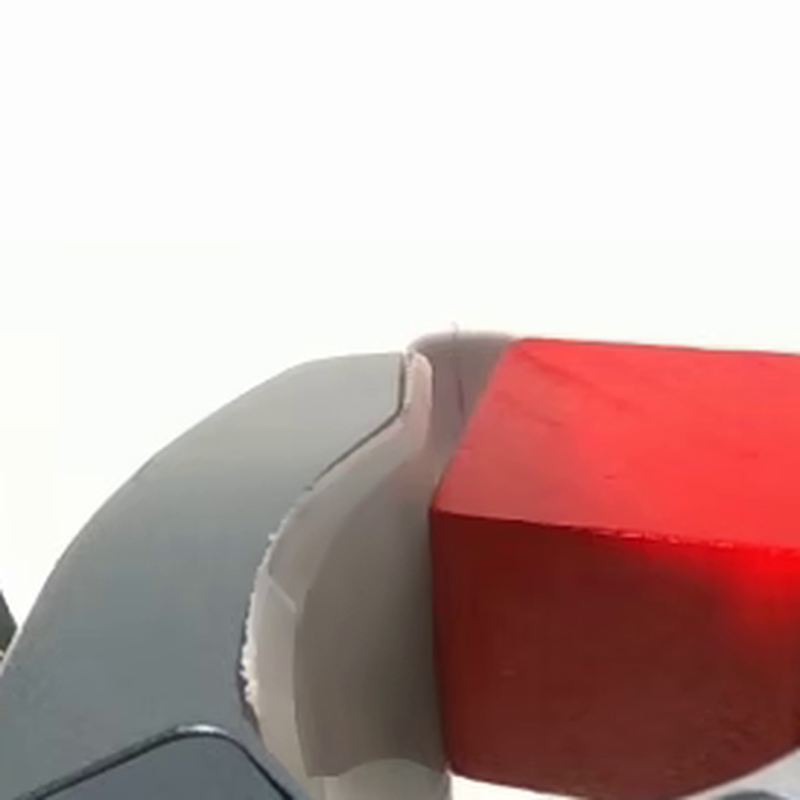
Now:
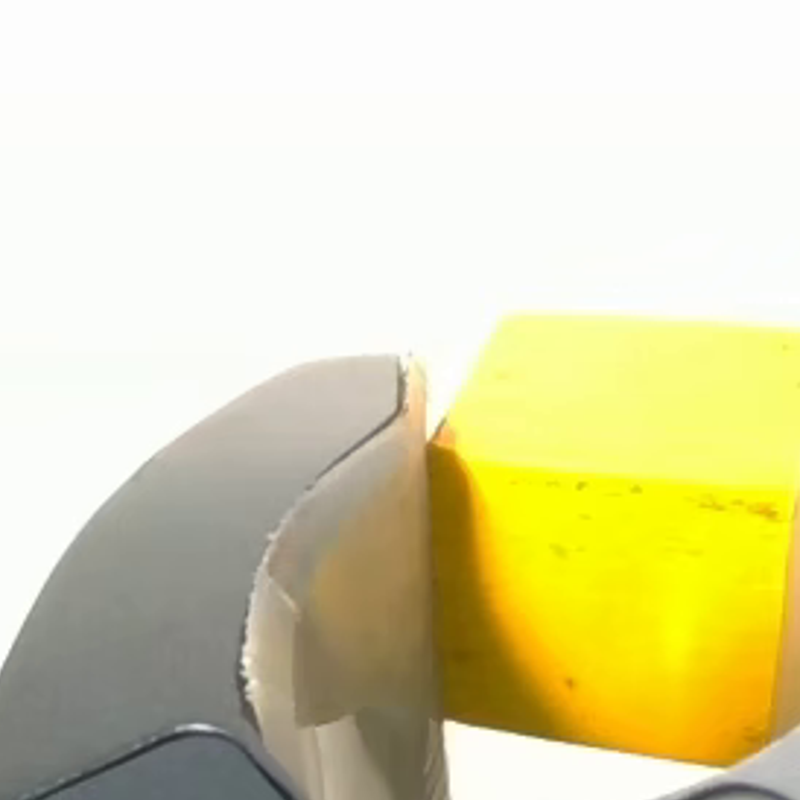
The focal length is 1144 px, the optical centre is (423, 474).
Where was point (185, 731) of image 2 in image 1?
on the gripper
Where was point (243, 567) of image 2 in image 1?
moved
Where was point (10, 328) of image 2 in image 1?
out of view
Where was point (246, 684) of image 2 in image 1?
on the gripper
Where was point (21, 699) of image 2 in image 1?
on the gripper
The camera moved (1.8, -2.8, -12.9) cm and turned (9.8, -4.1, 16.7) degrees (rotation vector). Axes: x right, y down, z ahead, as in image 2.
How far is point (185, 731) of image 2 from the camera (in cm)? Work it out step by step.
In image 1: it moves with the camera, so can't triangulate
Depth ≈ 7.4 cm
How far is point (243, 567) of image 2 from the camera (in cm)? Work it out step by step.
In image 1: it moved, so can't triangulate
Depth ≈ 8.6 cm
